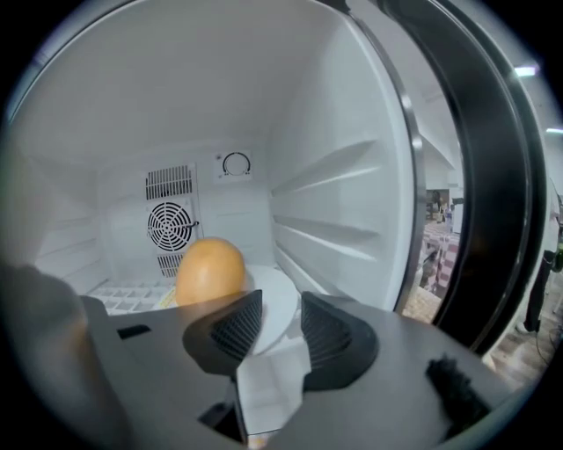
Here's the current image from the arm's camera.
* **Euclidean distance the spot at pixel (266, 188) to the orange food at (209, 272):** 6 in
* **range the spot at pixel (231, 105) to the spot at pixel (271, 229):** 7 in
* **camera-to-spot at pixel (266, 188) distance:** 9 in
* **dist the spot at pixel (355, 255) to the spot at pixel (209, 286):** 4 in
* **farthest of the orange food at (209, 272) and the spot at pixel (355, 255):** the orange food at (209, 272)
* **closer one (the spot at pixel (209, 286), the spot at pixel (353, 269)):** the spot at pixel (353, 269)
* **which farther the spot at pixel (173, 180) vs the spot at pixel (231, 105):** the spot at pixel (173, 180)
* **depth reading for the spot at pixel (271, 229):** 9 in
